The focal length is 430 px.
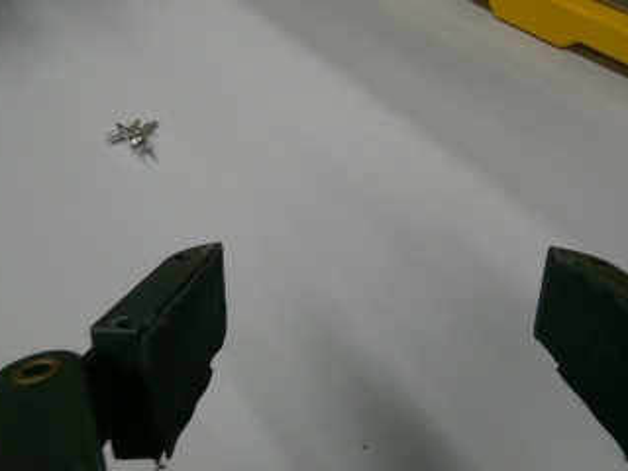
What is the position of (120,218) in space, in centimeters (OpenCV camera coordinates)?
(-9.3, -0.8, 21.2)

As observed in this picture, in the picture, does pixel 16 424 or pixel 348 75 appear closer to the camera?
pixel 16 424

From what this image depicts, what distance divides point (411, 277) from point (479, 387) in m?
0.049

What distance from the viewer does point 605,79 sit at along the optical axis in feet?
0.731

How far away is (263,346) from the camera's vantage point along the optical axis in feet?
0.545

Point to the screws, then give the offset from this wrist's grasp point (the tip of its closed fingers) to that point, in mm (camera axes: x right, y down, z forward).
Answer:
(132, 134), offset (-115, -62, 129)

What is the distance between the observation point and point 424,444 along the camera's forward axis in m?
0.140

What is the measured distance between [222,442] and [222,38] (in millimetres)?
247

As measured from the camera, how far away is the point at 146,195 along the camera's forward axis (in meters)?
0.218

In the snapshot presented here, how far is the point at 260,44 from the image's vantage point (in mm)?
277

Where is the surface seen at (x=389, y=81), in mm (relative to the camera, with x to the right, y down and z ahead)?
(43, -88, 241)

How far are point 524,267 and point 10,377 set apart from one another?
0.548 ft

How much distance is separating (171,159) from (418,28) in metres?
0.171

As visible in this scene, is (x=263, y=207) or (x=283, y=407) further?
(x=263, y=207)

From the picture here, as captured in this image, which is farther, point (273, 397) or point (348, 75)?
point (348, 75)

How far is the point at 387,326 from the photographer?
16.3 cm

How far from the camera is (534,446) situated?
0.135 metres

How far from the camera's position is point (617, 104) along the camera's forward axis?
0.695ft
